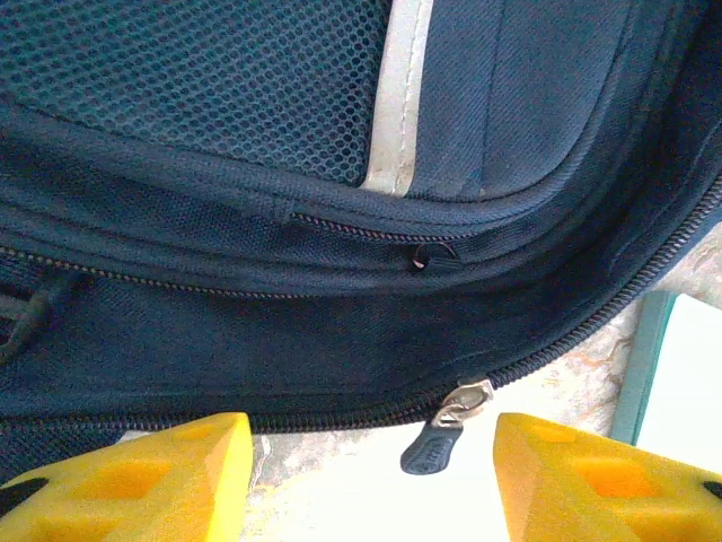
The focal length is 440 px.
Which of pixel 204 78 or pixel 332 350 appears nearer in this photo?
pixel 204 78

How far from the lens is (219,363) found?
4.47 inches

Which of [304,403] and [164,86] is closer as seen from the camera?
[164,86]

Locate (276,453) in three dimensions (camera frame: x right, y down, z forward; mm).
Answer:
(-27, 59, 144)

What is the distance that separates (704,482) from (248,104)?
98 mm

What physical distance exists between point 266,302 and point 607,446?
3.20 inches

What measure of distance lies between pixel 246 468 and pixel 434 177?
74 millimetres

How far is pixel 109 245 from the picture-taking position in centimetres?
9.4

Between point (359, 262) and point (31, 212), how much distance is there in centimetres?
7.1

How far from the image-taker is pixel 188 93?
8.4 centimetres

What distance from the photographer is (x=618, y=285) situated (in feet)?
0.39

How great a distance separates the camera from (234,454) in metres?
0.08

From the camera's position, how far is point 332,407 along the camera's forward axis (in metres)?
0.12

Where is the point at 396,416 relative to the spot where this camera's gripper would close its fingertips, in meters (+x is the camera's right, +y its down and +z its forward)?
(0.008, 0.002, 0.019)

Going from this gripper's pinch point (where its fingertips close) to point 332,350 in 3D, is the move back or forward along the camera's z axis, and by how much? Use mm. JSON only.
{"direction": "forward", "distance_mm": 28}

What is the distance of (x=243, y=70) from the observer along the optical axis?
0.09m

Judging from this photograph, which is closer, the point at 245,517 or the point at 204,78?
the point at 204,78

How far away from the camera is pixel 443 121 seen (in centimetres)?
9.9

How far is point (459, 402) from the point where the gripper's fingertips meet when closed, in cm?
2.9

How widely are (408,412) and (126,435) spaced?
0.229 ft

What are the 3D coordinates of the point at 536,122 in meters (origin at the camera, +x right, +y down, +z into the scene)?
(0.044, -0.037, 0.109)

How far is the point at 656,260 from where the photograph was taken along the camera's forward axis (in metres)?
0.12

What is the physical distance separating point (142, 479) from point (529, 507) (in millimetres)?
65

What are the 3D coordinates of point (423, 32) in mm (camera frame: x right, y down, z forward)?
(14, -53, 98)

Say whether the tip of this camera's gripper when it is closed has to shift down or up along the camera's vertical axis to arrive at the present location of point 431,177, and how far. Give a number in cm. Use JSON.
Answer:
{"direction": "up", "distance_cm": 5.5}
